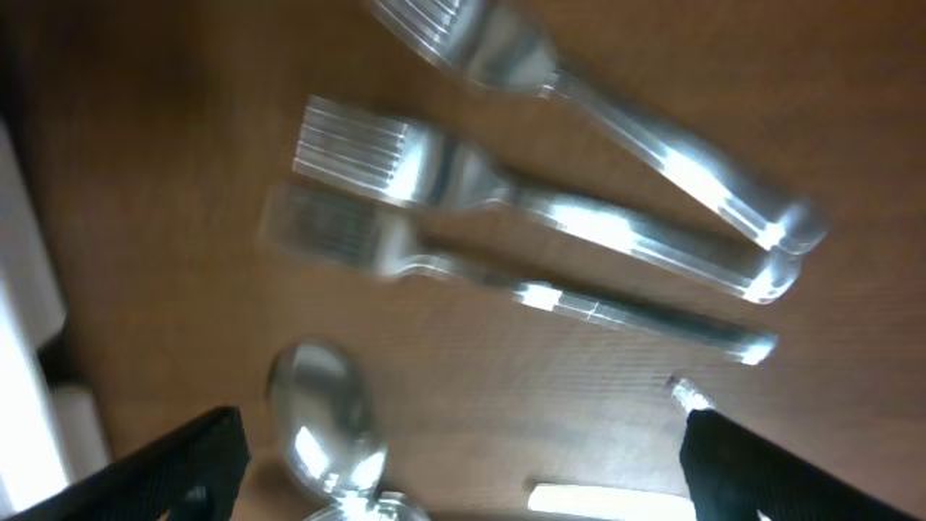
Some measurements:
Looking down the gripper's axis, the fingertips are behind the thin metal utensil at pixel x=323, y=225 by 9.4 cm.
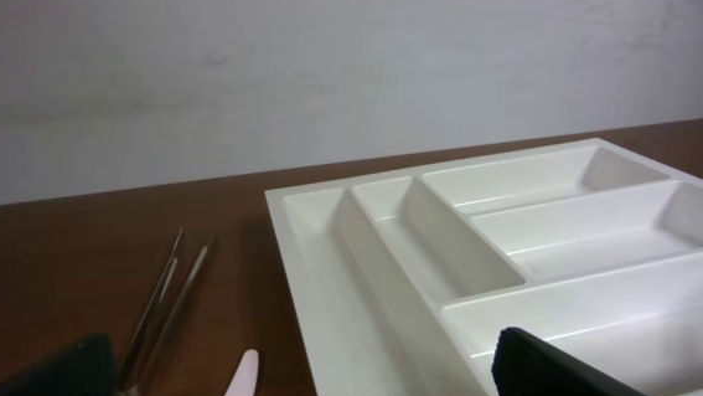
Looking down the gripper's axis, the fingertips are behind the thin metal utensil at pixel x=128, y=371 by 15.4 cm.
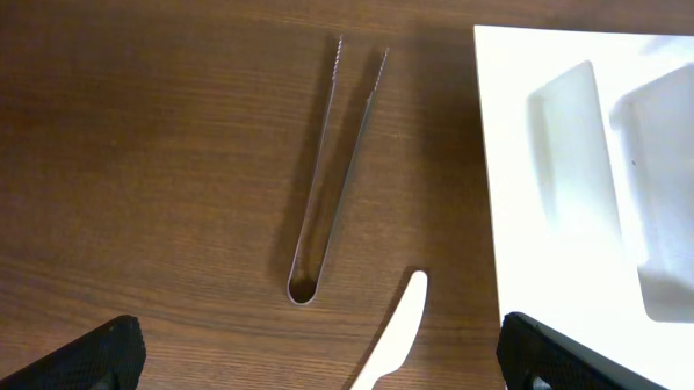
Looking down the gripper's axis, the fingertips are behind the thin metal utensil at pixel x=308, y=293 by 15.4 cm.
